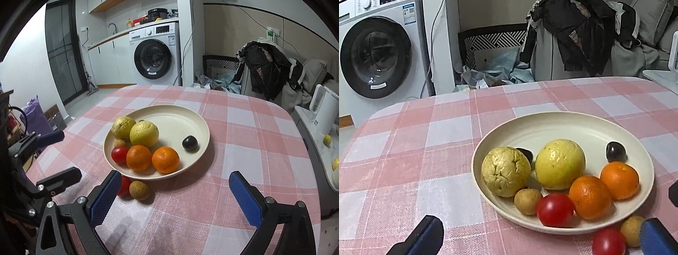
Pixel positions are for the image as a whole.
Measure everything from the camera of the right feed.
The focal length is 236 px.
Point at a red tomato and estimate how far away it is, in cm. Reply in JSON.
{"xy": [555, 210], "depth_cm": 18.7}
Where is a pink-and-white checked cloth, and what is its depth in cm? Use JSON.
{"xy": [394, 177], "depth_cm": 25.6}
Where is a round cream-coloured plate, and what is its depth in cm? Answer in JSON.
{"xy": [639, 147], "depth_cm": 26.8}
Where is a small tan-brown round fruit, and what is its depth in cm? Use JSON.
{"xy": [527, 201], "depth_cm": 20.2}
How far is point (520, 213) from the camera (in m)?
0.212
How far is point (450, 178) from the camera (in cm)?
25.9
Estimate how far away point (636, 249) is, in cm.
18.3
